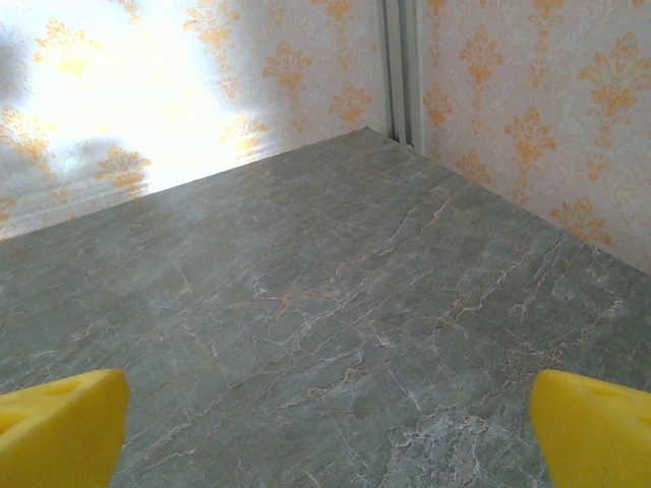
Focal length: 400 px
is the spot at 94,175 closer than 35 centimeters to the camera nope
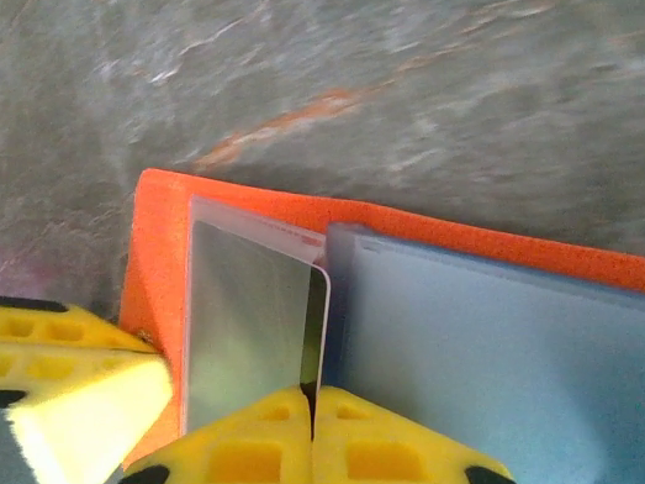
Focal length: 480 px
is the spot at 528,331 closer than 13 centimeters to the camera yep
